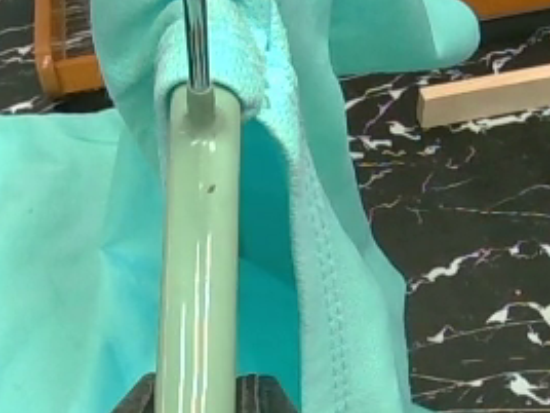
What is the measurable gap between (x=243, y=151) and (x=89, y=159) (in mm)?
377

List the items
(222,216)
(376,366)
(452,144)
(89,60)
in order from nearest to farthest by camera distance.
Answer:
1. (222,216)
2. (376,366)
3. (452,144)
4. (89,60)

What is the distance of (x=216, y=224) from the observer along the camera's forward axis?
0.12 meters

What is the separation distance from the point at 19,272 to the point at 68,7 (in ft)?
0.80

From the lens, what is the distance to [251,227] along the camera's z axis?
0.17 meters

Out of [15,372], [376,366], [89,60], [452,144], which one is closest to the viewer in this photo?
[376,366]

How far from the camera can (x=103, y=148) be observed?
20.21 inches

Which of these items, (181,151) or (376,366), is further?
(376,366)

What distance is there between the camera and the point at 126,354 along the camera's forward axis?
39.3 cm

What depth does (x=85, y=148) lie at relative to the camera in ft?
1.69

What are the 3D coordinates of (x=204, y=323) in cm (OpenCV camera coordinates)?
(-1.0, 1.7, 11.6)

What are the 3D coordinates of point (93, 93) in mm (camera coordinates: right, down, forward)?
(-124, -76, 559)

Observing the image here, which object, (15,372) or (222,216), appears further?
(15,372)

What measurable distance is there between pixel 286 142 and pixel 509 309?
0.30m

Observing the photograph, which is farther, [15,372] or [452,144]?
[452,144]

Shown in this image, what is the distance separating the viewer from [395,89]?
53.7 cm

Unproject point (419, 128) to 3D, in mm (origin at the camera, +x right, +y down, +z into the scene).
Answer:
(89, -47, 511)

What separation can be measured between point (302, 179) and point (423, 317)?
27.8cm

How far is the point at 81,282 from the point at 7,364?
0.06 m

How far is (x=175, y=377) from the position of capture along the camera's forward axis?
4.46 inches

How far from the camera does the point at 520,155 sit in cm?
48.7

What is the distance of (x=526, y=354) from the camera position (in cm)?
39.3
